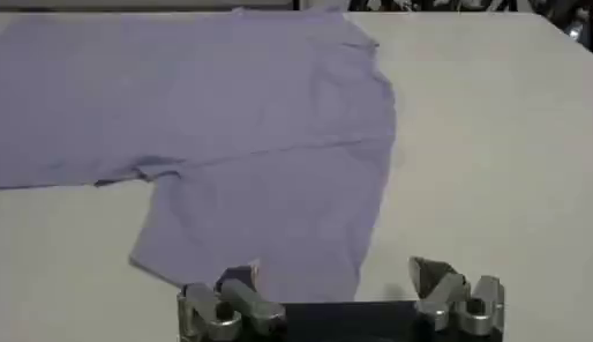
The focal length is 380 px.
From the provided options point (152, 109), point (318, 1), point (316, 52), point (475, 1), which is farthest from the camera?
point (318, 1)

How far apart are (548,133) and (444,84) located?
13.2 centimetres

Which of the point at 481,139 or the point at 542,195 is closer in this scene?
the point at 542,195

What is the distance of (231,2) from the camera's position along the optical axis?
3.379 ft

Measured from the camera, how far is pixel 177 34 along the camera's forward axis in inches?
23.89

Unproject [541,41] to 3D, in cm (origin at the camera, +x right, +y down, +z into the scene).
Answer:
(36.7, -19.4, 54.7)

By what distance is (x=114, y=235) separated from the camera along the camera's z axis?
28.7 cm

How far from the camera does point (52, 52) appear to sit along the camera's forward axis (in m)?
0.57

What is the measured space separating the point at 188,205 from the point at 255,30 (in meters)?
0.39

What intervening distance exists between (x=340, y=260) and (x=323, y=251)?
0.01 meters

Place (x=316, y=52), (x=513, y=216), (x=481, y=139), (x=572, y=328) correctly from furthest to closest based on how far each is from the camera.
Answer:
(x=316, y=52) → (x=481, y=139) → (x=513, y=216) → (x=572, y=328)

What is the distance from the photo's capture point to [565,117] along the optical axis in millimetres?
384

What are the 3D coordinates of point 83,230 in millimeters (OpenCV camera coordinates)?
(-156, 44, 292)

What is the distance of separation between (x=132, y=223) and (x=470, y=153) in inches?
11.56

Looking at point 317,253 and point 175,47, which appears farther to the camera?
point 175,47

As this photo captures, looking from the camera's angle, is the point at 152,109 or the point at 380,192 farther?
the point at 152,109

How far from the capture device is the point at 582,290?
22.4 centimetres

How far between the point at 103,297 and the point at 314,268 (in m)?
0.13

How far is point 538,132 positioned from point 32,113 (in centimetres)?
52.6

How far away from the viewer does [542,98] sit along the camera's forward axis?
416mm

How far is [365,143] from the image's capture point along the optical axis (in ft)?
1.17

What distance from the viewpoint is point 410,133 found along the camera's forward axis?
37.2 centimetres

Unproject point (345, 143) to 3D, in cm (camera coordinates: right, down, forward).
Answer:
(4.7, -2.5, 35.8)
